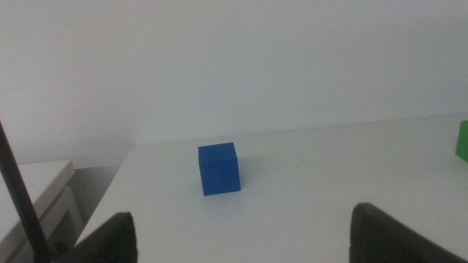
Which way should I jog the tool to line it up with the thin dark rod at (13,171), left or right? Left.
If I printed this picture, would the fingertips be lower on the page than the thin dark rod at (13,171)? Yes.
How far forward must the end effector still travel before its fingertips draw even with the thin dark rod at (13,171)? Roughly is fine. About 0.29 m.
